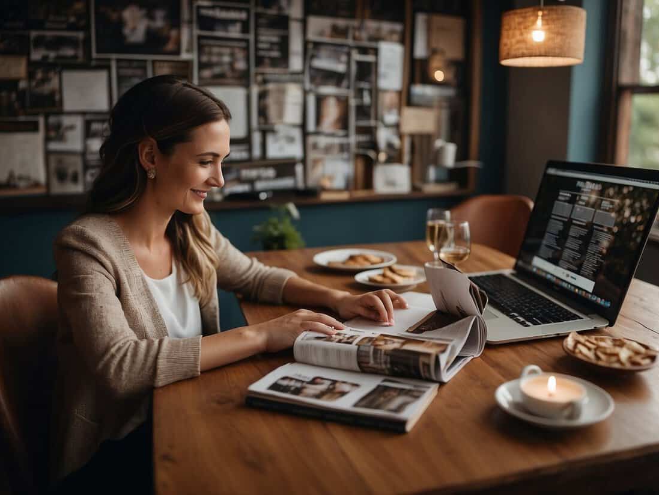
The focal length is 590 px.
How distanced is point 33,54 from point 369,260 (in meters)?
2.02

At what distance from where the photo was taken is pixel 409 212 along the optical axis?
3583mm

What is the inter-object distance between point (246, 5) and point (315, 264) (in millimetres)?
1758

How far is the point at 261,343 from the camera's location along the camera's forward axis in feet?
3.80

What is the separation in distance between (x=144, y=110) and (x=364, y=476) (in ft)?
3.14

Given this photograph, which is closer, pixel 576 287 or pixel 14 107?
pixel 576 287

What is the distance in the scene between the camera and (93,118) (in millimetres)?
2933

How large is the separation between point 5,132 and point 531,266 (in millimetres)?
2484

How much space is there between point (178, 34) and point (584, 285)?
2405 mm

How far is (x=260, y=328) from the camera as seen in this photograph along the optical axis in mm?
1184

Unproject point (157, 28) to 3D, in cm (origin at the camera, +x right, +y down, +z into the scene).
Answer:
(-86, -110, 293)

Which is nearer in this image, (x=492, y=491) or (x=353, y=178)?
(x=492, y=491)

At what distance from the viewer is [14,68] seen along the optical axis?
277cm

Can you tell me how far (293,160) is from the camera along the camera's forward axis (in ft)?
10.8

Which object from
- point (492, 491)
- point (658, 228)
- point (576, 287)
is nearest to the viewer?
point (492, 491)

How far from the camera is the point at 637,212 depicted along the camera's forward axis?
4.12 feet

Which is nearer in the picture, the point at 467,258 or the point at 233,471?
the point at 233,471

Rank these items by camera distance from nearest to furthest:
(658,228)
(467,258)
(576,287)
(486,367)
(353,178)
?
(486,367) < (576,287) < (467,258) < (658,228) < (353,178)

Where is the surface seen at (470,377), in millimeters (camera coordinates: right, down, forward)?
(252, 232, 1055)

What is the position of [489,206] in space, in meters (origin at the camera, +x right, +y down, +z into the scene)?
(0.76, -0.19, 2.79)

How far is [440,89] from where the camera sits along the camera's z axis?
351 centimetres

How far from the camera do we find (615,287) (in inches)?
49.5

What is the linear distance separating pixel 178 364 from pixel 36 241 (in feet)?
7.33
